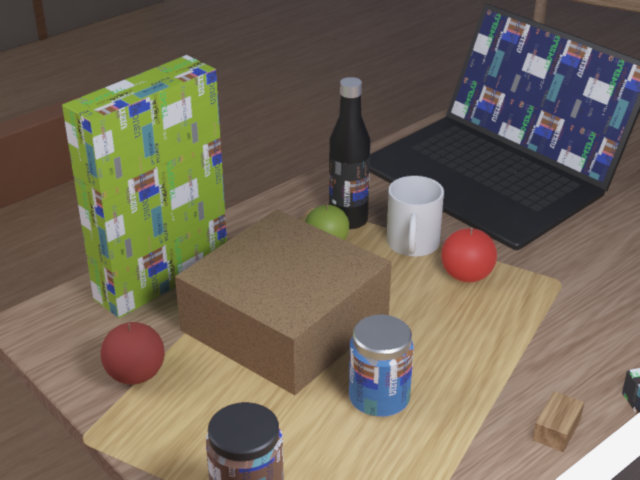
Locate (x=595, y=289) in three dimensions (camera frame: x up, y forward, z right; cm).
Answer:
(-6.9, 146.3, 38.4)

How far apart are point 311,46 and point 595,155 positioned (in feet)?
7.648

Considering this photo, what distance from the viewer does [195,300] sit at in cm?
133.3

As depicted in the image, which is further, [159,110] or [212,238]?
[212,238]

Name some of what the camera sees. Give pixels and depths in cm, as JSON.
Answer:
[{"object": "laptop", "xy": [524, 129], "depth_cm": 174.3}, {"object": "bottle", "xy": [350, 157], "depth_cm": 151.0}]

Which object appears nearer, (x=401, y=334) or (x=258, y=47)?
(x=401, y=334)

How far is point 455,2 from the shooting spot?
13.787 ft

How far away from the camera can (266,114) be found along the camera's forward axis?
11.295 feet

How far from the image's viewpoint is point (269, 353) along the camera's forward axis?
128.2 cm

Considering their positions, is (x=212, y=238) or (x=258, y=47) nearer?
(x=212, y=238)

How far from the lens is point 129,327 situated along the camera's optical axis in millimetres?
1275

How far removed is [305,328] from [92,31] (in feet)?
9.814

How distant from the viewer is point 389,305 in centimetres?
140.5

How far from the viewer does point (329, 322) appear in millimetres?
1290

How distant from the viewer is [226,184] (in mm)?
3093

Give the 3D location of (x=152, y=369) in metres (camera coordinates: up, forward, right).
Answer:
(-0.158, 1.280, -0.204)

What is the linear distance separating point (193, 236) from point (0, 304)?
1350 mm

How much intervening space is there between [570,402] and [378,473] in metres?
0.246
